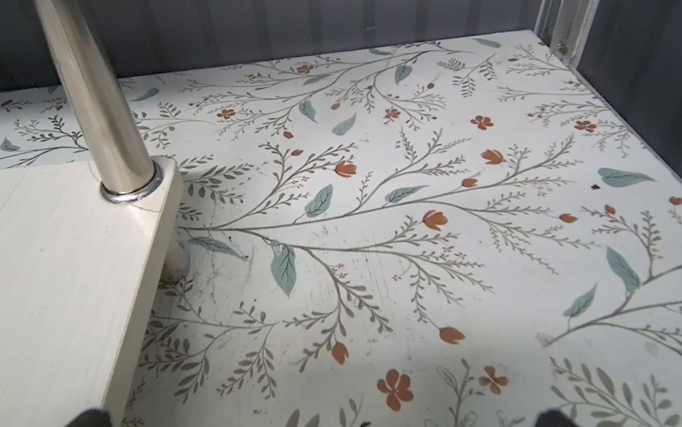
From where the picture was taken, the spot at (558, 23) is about 445 mm away.
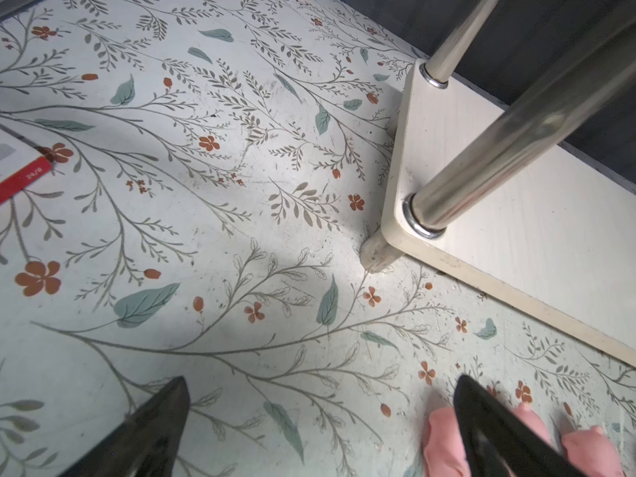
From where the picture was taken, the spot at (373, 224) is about 233 mm away.
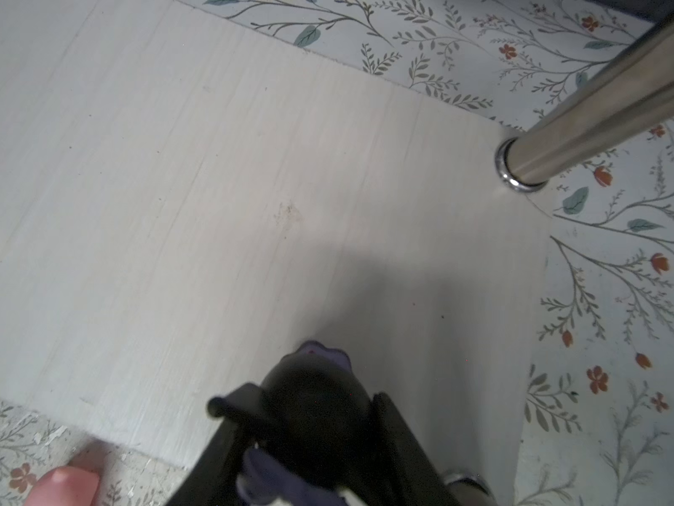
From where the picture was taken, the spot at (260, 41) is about 152 mm away.
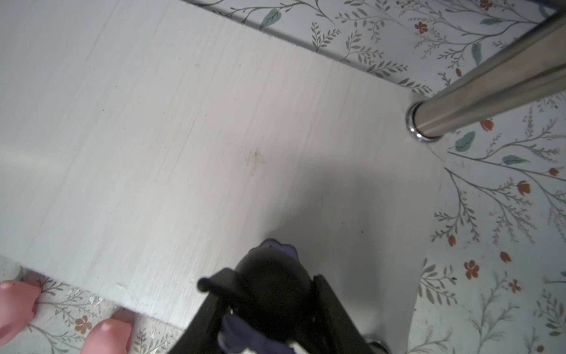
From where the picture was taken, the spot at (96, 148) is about 133 mm away.
